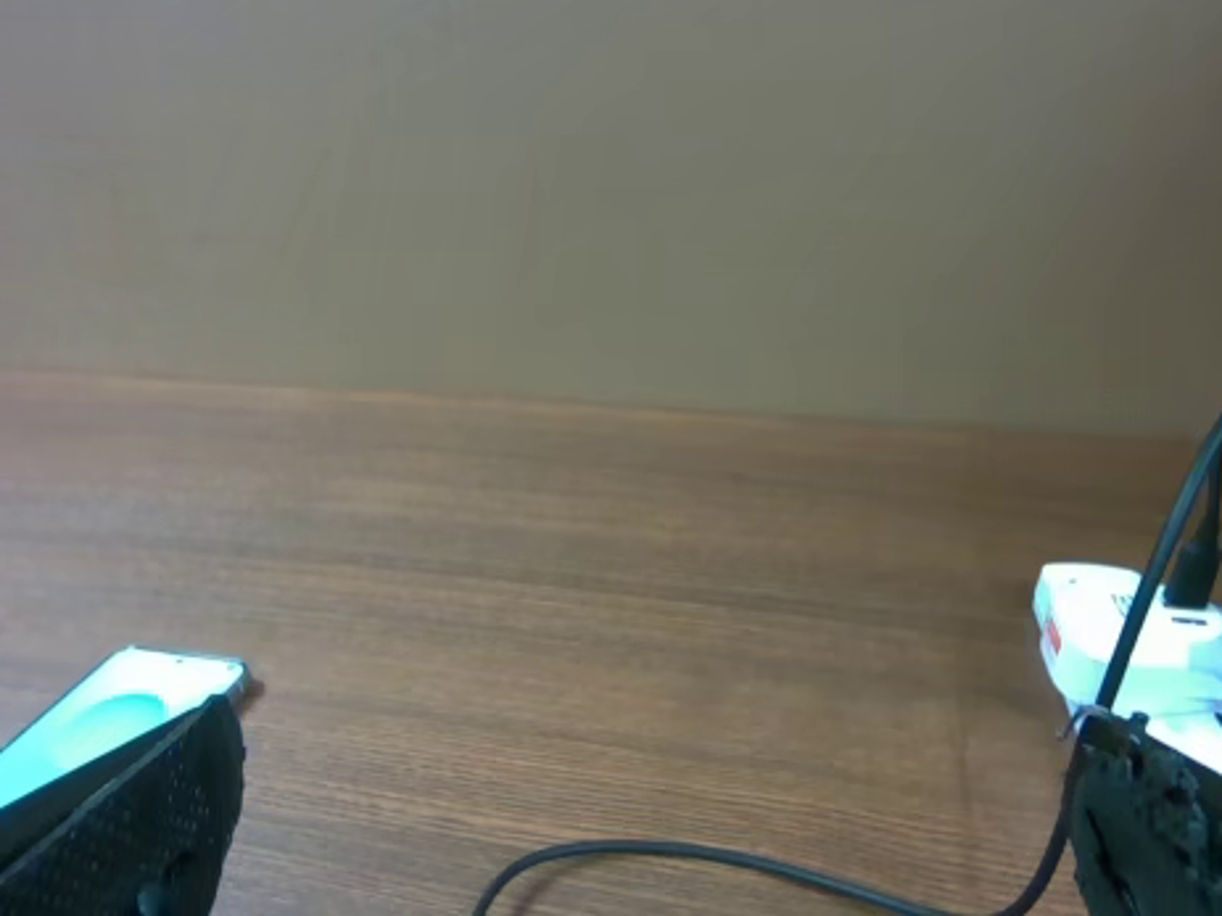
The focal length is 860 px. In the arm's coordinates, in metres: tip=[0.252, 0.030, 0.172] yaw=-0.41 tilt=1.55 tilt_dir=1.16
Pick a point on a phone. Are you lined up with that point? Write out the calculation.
Phone: at (146, 687)
Where the gripper would land if lowered straight down: below the picture
Gap right in the picture ≈ -0.217 m
Gap up in the picture ≈ 0.206 m
Picture right, in the arm's axes = (cos(yaw), sin(yaw)) = (cos(-0.41), sin(-0.41)) = (0.917, -0.399)
Picture up, in the arm's axes = (-sin(yaw), cos(yaw)) = (0.399, 0.917)
Move = gap right × picture right + gap up × picture up = -0.217 × (0.917, -0.399) + 0.206 × (0.399, 0.917) = (-0.117, 0.275) m
New position = tip + move = (0.252, 0.030) + (-0.117, 0.275) = (0.135, 0.305) m
Distance to move = √((-0.117)² + 0.275²) = 0.299 m
Lined up (within 0.02 m)? 0.299 ≥ 0.02, so no
